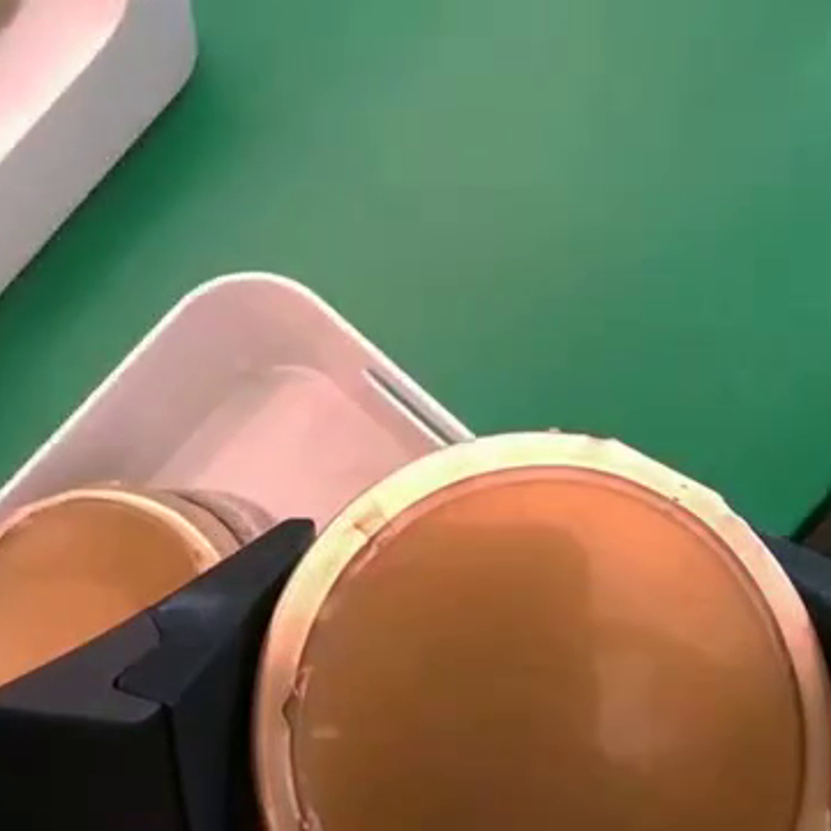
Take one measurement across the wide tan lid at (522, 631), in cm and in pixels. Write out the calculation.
True size ≈ 5.3 cm
Opposite edges: (271, 631), (813, 631)
Size in the image = 813 − 271 = 542 px
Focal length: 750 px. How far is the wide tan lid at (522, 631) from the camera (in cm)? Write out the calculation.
Depth = focal length × true size ÷ size in the image = 750 × 5.3 ÷ 542 = 7.3 cm
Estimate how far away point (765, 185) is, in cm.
30.3
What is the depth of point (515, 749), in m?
0.073
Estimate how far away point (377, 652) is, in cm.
7.3
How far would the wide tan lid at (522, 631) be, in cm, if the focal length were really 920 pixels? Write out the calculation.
Depth = focal length × true size ÷ size in the image = 920 × 5.3 ÷ 542 = 9.0 cm
